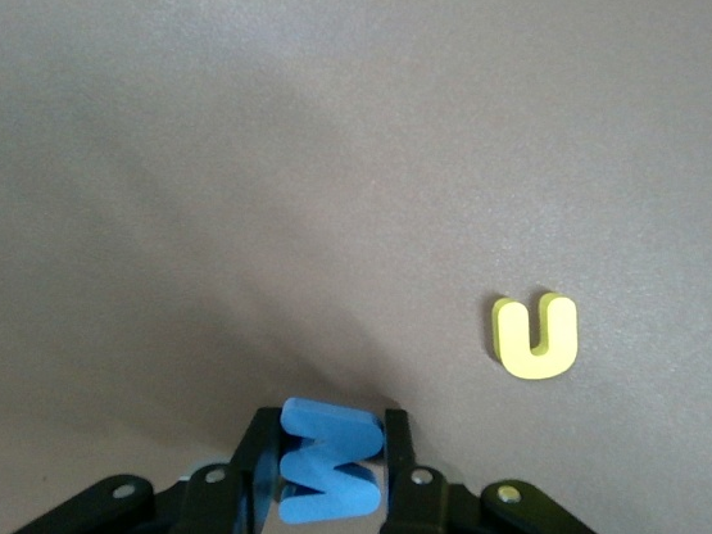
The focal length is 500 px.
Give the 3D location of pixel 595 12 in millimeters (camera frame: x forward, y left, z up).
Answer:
(139, -69, 73)

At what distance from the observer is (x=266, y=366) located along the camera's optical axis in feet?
0.506

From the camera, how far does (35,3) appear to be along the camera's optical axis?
0.138 metres

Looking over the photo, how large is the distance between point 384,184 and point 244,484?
8.9cm

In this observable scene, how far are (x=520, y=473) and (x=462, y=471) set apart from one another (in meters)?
0.019

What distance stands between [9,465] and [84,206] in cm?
8.6

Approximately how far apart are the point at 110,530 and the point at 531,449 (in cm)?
12.1

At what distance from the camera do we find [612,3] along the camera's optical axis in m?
0.139

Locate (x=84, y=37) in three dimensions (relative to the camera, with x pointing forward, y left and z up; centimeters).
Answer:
(13.9, 7.6, 6.4)

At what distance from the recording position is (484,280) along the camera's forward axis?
0.496 feet

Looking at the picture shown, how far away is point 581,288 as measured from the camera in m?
0.152

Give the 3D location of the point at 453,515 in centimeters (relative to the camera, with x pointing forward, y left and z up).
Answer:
(10.9, -2.2, -5.5)

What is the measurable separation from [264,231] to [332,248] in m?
0.021

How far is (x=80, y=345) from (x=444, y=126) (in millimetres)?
128

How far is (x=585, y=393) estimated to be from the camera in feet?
0.513

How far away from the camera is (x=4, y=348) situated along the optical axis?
0.500ft

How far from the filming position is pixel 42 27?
13.9 cm

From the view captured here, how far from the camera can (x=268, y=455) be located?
0.138 m
